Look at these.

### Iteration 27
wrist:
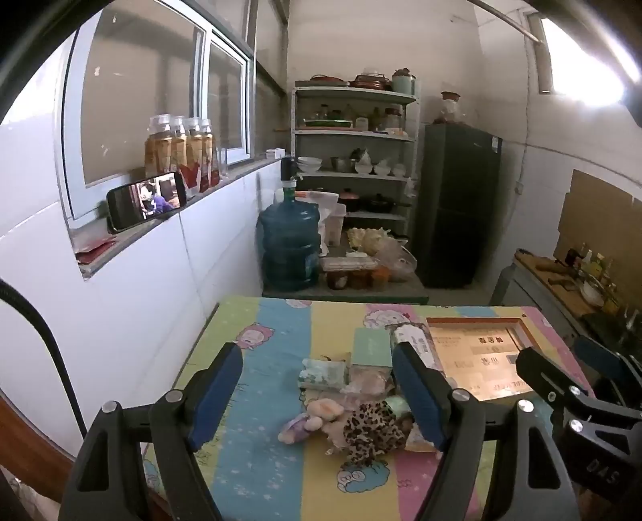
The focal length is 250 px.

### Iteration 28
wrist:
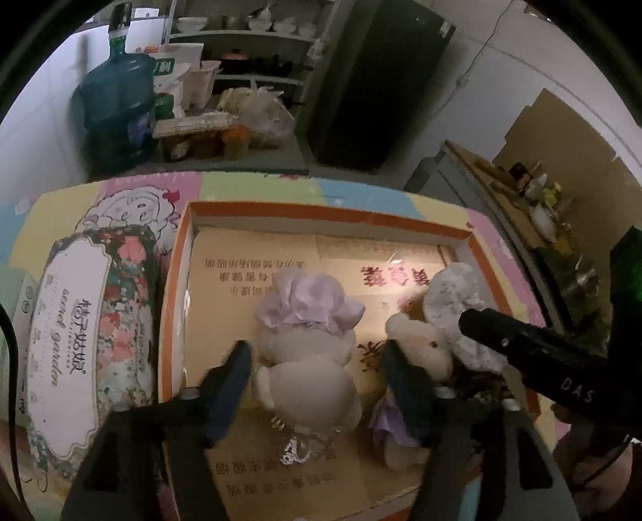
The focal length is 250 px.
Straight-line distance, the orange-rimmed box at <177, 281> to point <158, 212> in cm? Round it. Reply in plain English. Straight-line distance, the orange-rimmed box at <177, 281> to point <158, 212>: 9 centimeters.
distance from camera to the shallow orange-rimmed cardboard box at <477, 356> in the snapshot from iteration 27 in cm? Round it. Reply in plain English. The distance between the lens and the shallow orange-rimmed cardboard box at <477, 356> in the snapshot from iteration 27 is 43 centimeters.
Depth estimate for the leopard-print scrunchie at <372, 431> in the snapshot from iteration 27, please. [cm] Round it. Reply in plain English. The estimated depth of the leopard-print scrunchie at <372, 431> in the snapshot from iteration 27 from the camera is 27 centimeters.
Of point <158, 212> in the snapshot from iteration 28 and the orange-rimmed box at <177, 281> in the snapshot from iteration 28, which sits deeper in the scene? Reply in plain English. Of point <158, 212> in the snapshot from iteration 28 and the orange-rimmed box at <177, 281> in the snapshot from iteration 28, the one sitting further away is point <158, 212> in the snapshot from iteration 28.
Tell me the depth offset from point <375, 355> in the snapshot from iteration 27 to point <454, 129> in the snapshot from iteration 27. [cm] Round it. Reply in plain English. Measured from the camera, point <454, 129> in the snapshot from iteration 27 sits behind point <375, 355> in the snapshot from iteration 27 by 102 centimeters.
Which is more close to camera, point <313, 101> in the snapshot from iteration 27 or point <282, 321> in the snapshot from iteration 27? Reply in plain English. Between point <313, 101> in the snapshot from iteration 27 and point <282, 321> in the snapshot from iteration 27, the lens is nearest to point <282, 321> in the snapshot from iteration 27.
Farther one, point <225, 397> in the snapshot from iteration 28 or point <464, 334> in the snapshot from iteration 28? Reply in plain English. Of point <225, 397> in the snapshot from iteration 28 and point <464, 334> in the snapshot from iteration 28, the more remote from the camera is point <464, 334> in the snapshot from iteration 28.
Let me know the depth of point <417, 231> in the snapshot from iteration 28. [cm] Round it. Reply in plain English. The scene depth at point <417, 231> in the snapshot from iteration 28 is 23 centimeters.
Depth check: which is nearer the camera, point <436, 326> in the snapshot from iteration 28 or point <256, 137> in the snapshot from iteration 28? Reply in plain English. Of point <436, 326> in the snapshot from iteration 28 and point <256, 137> in the snapshot from iteration 28, the camera is closer to point <436, 326> in the snapshot from iteration 28.
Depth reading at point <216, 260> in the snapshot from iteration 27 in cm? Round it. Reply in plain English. Point <216, 260> in the snapshot from iteration 27 lies at roughly 62 centimeters from the camera.
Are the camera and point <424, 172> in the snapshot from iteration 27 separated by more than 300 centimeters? No
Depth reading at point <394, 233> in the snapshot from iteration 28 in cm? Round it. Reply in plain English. Point <394, 233> in the snapshot from iteration 28 lies at roughly 23 centimeters from the camera.
